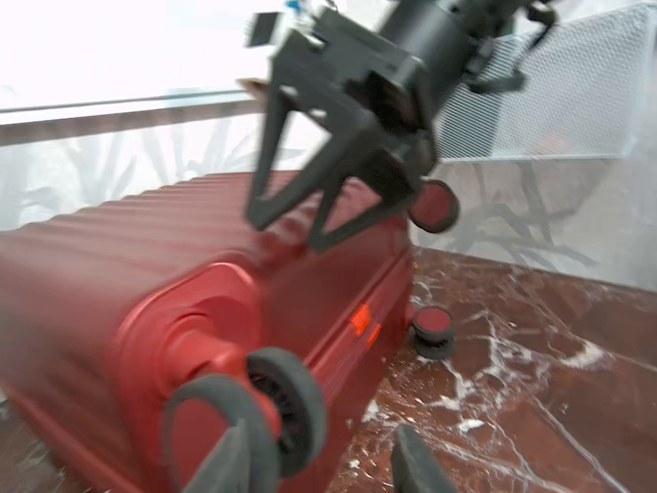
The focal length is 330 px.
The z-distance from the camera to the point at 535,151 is 572 mm.
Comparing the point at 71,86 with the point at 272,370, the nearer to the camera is the point at 272,370.
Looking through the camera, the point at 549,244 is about 681 mm away.
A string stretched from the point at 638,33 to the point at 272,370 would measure 637 mm.
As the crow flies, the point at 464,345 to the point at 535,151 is 342 mm.
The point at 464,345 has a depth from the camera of 471 mm.
